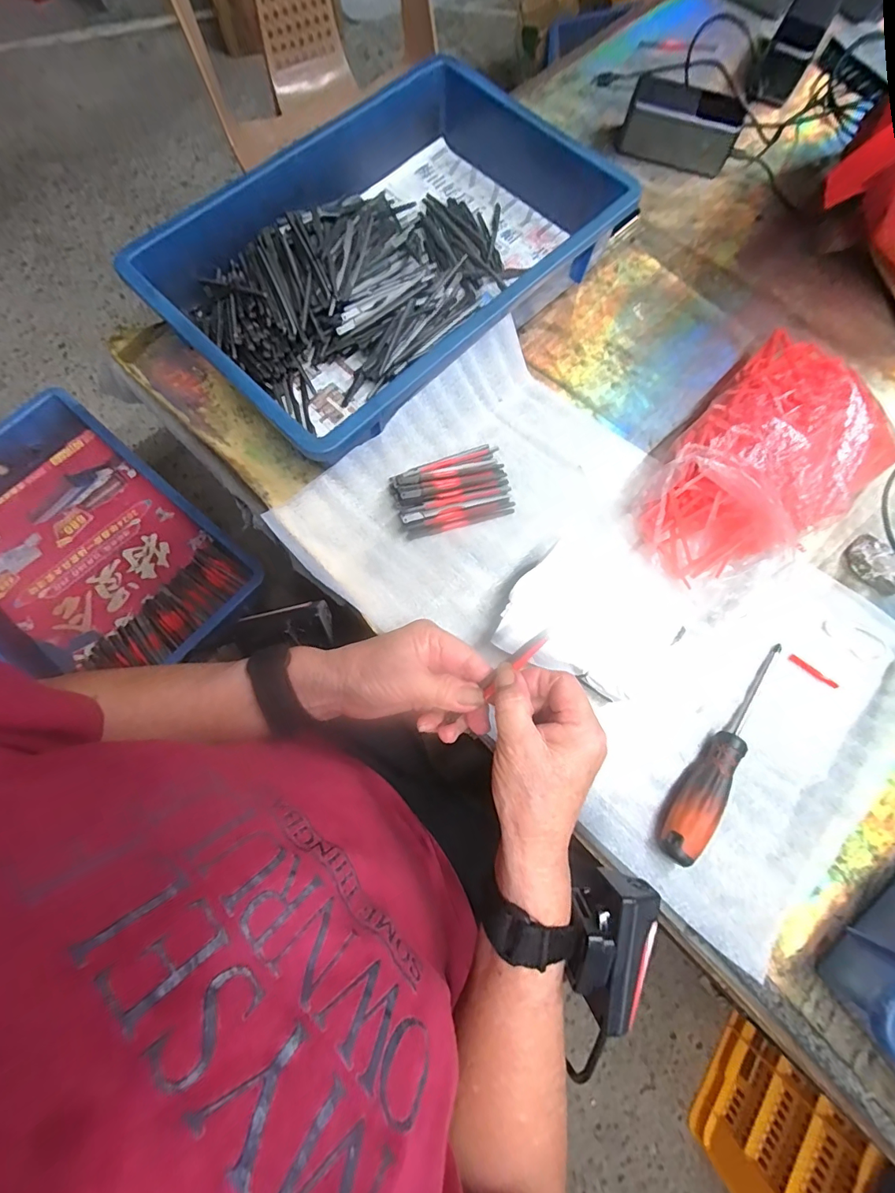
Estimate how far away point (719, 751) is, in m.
0.353
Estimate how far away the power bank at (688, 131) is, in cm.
53.5
